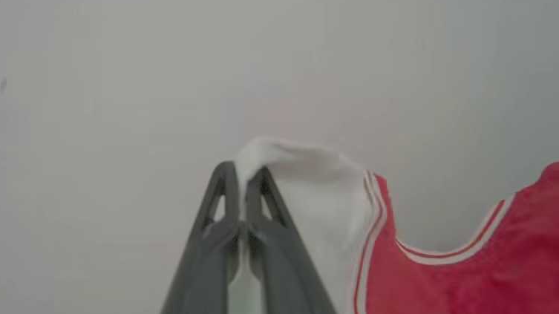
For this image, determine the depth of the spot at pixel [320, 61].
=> 298 mm
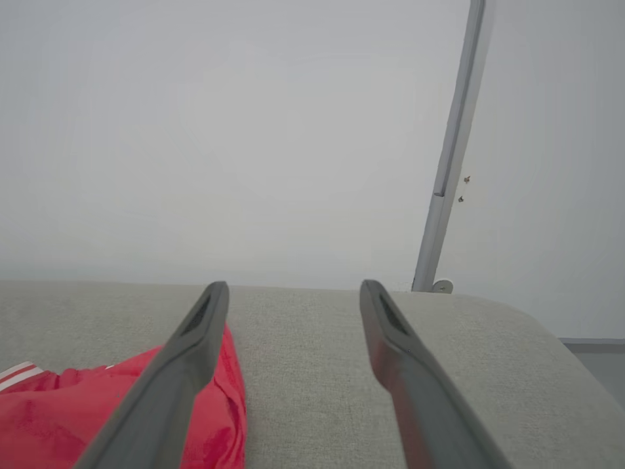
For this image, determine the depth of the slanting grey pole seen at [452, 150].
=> 599 mm
